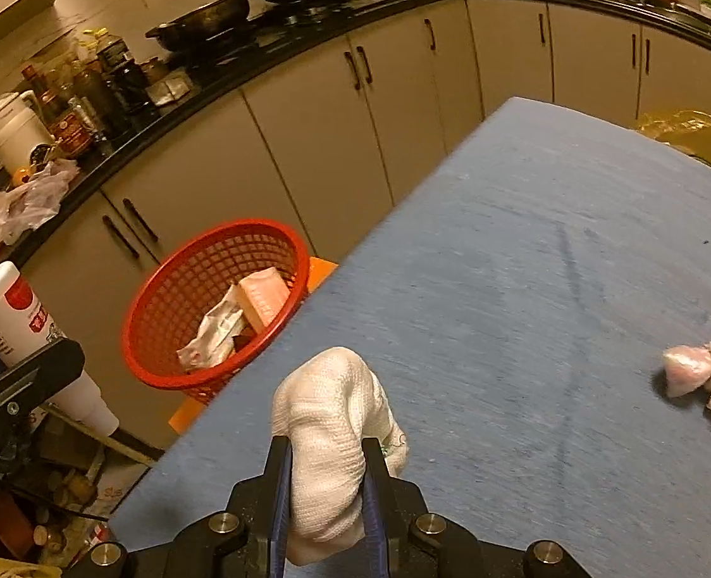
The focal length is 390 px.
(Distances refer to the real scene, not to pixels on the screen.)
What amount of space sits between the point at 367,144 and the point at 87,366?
1036 mm

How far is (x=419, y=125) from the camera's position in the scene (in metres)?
1.360

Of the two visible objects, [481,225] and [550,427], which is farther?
[481,225]

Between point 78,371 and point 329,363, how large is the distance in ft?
0.342

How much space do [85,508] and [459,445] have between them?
1.275m

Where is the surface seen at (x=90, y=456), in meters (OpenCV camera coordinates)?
(-0.841, 0.506, 0.932)

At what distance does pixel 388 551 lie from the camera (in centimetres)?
6.3

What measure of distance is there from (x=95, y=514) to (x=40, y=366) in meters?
1.232

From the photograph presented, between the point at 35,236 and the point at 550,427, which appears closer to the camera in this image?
the point at 550,427

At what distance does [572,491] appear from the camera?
17.9 centimetres

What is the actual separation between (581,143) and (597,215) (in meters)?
0.143

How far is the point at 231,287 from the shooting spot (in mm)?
445

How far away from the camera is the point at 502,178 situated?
0.373 meters

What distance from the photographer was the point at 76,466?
889mm

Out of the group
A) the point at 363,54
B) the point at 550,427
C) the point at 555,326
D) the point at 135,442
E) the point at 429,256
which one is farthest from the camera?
the point at 363,54

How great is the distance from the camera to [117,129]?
2.257 ft

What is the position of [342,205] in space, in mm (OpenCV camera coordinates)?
(-39, -269, 1230)

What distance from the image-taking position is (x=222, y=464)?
9.27 inches

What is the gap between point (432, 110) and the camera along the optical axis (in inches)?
54.84

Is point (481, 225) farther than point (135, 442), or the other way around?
point (135, 442)

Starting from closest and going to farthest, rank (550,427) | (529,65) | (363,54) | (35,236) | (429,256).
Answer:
(550,427), (429,256), (35,236), (363,54), (529,65)

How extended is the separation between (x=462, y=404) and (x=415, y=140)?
1319 mm

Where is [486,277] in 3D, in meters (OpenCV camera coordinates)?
(0.103, -0.011, 0.295)
